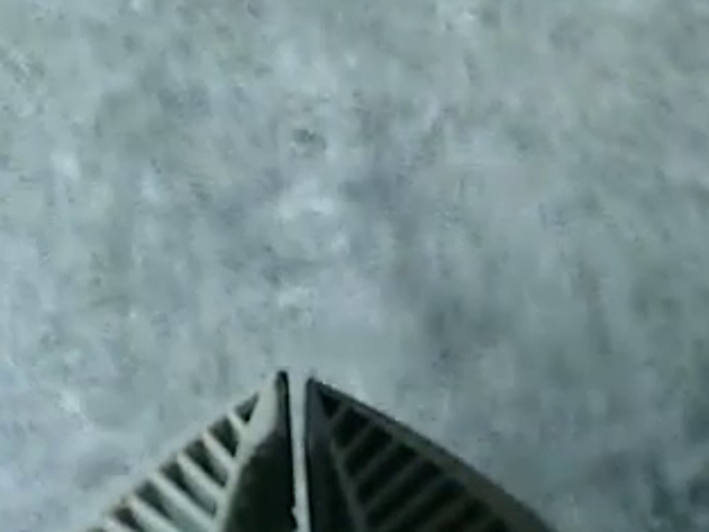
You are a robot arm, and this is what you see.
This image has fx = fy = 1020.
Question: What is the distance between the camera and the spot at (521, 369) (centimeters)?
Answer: 15.3 centimeters

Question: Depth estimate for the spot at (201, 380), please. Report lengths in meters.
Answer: 0.165 meters

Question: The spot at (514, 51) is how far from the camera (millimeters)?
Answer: 168 millimeters

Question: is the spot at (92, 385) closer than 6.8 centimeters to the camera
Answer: nope

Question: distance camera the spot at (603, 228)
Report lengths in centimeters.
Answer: 15.6 centimeters

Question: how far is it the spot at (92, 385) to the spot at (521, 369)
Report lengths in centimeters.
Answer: 7.0 centimeters

